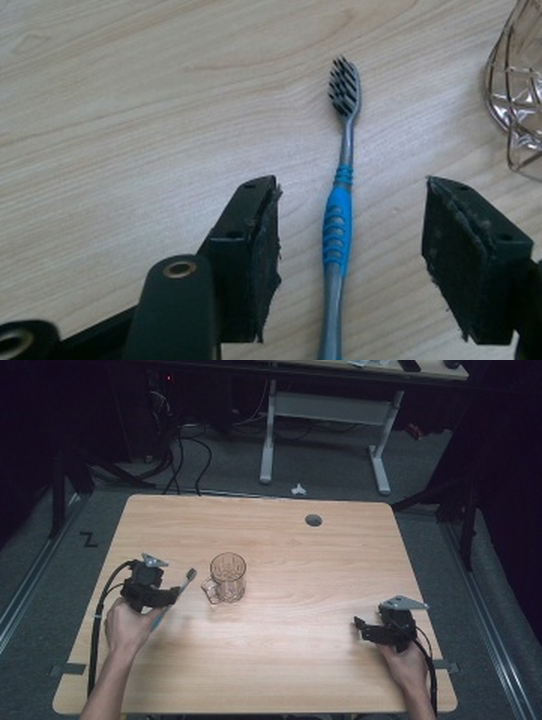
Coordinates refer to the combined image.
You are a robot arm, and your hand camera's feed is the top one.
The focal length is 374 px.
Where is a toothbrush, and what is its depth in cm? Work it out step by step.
Position in the image: (338, 228)
Opposite edges: (323, 223), (352, 225)
Size in pixels = sqrt((352 - 323)**2 + (225 - 223)**2) = 29 px
Physical size ~ 1.2 cm
Depth = focal length * physical size / size in pixels = 374 * 1.2 / 29 = 15.5 cm
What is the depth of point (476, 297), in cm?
7.6
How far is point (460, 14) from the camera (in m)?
0.21
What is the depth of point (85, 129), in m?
0.19
